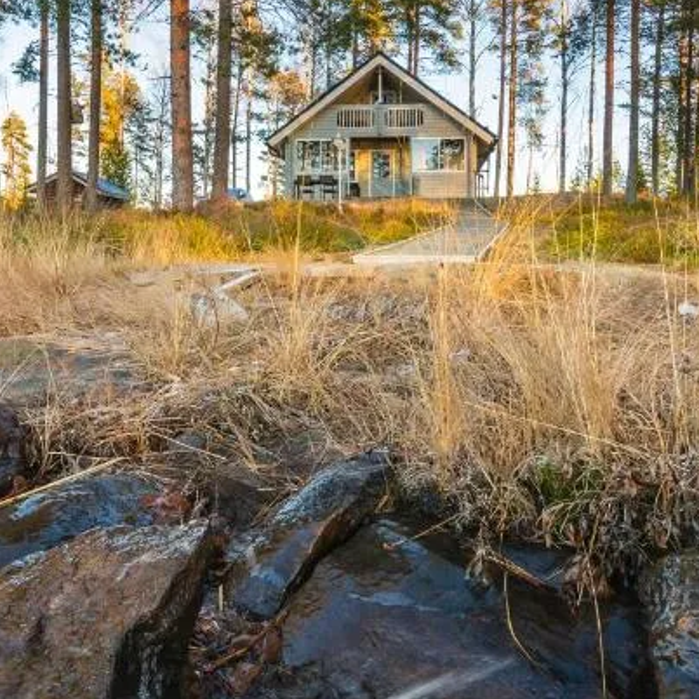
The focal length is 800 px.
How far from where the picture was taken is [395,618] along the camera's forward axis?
2.17 metres

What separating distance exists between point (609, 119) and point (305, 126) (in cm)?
1178

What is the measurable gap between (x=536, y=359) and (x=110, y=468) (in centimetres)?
174

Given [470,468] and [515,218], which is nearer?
[470,468]

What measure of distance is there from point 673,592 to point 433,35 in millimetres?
34246

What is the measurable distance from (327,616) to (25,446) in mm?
1784

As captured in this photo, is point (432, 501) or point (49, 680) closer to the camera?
point (49, 680)

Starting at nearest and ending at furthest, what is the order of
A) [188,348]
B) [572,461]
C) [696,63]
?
1. [572,461]
2. [188,348]
3. [696,63]

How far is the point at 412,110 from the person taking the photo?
1195 inches

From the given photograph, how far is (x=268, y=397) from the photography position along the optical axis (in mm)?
3909

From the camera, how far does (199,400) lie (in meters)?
3.83

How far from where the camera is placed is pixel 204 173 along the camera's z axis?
4665cm

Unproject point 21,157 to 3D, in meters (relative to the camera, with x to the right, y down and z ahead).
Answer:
(-24.47, -14.36, 58.46)

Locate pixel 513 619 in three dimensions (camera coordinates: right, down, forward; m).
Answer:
(0.43, 0.71, 2.14)

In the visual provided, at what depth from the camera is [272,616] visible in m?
2.26

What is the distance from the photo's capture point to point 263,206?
65.9ft

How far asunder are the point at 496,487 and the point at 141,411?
1.78 m

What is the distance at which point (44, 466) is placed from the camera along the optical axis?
3.29 metres

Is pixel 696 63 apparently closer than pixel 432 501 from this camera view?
No

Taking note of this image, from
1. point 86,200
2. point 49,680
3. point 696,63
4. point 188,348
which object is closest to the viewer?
point 49,680

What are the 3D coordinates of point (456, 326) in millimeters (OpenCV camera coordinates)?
(522, -115, 4022)

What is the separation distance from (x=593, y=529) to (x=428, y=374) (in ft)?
5.26

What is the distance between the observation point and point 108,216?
13.3 metres
